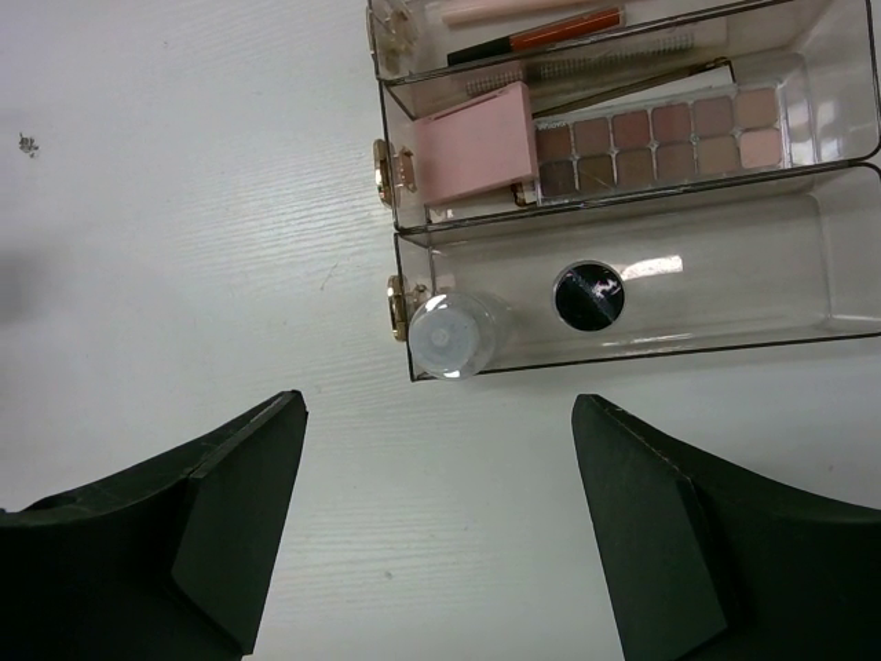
Operator: With the gripper held still, toward which side of the image should the pink square be moved to come in line with it? Return JSON.
Robot: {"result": "left"}
Operator: I need the brown palette lined up with the gripper without moving the gripper. Should I move it left or right, as it appears in the image? Return JSON.
Robot: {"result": "left"}
Operator: In the displayed image, does the brown palette lie down or up relative to the small black compact? Return JSON.
Robot: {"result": "up"}
Operator: Which way should someone move the small black compact so it appears centred left-to-right in the photo, with the camera unchanged? Return JSON.
Robot: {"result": "left"}
Operator: With a forward move of 30cm, do the fingertips end up beyond where they'd be level with the brown palette? Return JSON.
Robot: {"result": true}
Operator: Down or up in the picture: which way must the small black compact go to end up at the pink square? Return JSON.
Robot: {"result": "up"}
